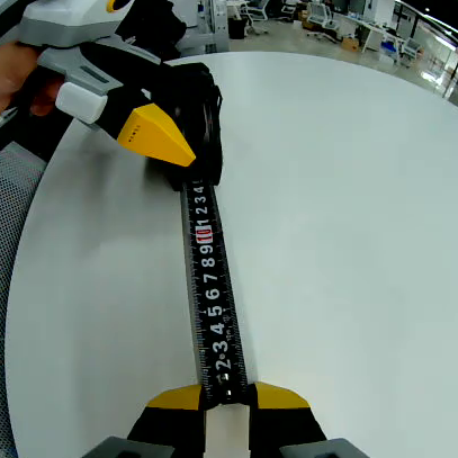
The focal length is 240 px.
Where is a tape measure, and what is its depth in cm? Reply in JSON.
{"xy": [217, 339], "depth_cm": 11.4}
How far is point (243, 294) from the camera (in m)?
0.143
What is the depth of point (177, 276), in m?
0.150
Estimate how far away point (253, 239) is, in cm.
15.6
